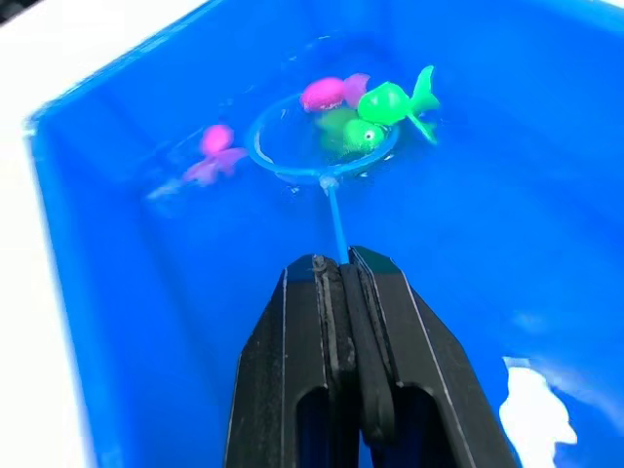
> How far from the camera would you say the spot at pixel [183, 139] is?
8.6 inches
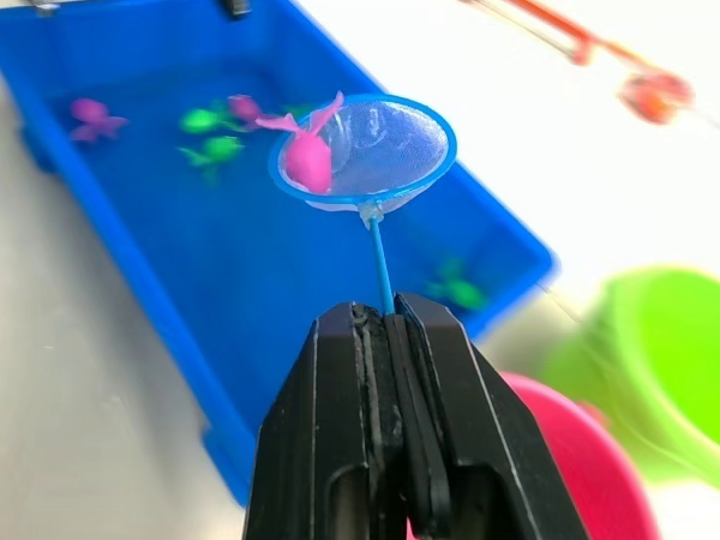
> How far from the camera would you say the pink fish seen at [306, 159] is?
7.5 inches
